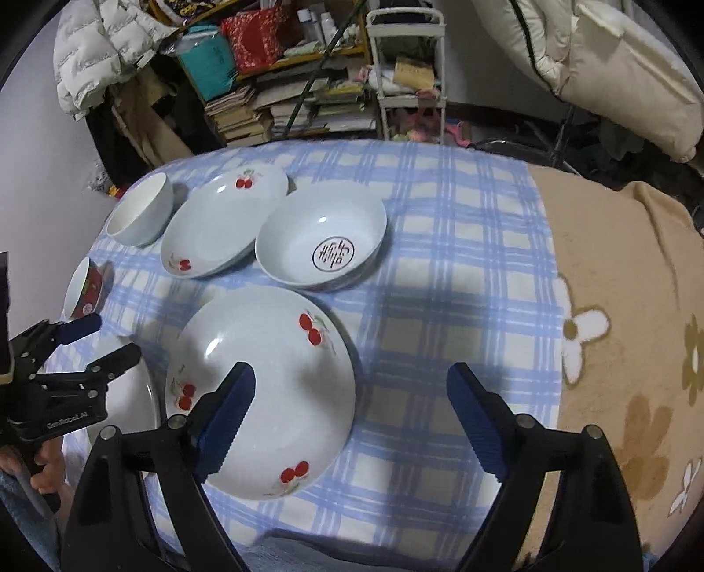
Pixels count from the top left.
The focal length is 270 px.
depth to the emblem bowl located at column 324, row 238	268 millimeters
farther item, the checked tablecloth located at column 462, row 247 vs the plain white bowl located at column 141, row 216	The plain white bowl
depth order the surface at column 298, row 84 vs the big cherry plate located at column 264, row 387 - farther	The surface at column 298, row 84
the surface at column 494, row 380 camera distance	183 millimeters
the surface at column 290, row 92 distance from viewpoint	783 millimeters
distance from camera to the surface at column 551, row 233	223 millimeters
